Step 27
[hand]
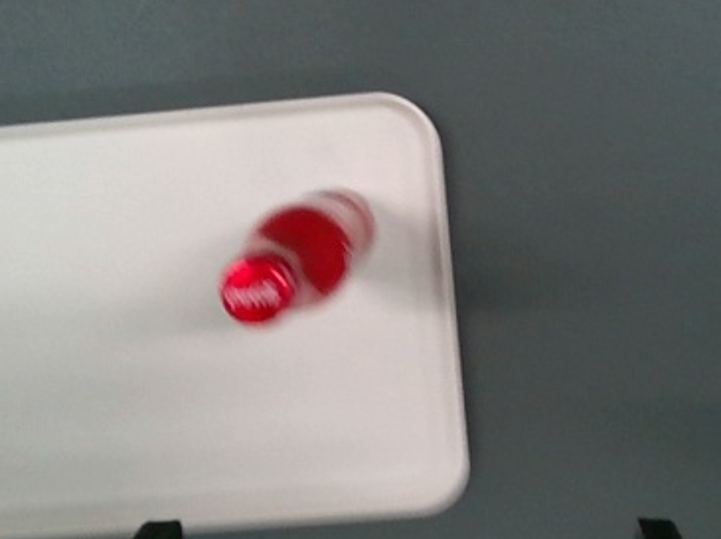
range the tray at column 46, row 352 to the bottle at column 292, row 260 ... 25.9 cm
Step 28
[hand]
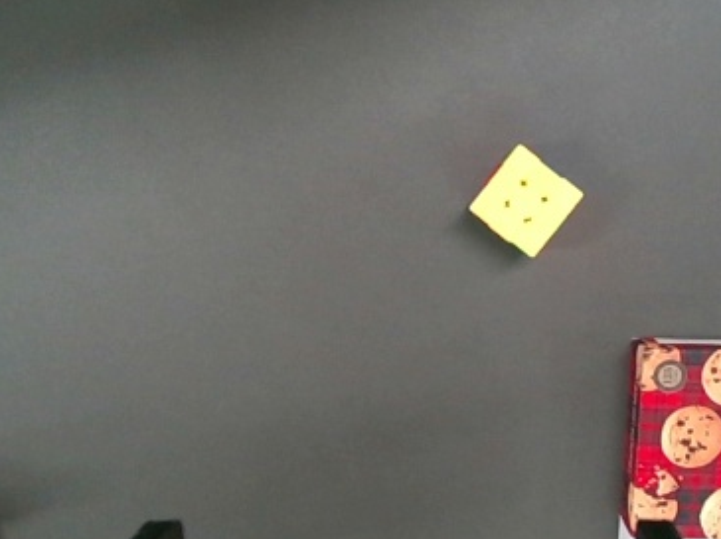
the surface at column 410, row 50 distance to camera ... 55.6 cm
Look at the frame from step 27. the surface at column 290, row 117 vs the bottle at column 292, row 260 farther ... the surface at column 290, row 117
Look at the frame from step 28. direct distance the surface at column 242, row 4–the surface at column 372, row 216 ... 17.9 cm
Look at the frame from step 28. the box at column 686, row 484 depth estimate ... 53.9 cm
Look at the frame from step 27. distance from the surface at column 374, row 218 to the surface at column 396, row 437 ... 14.4 cm
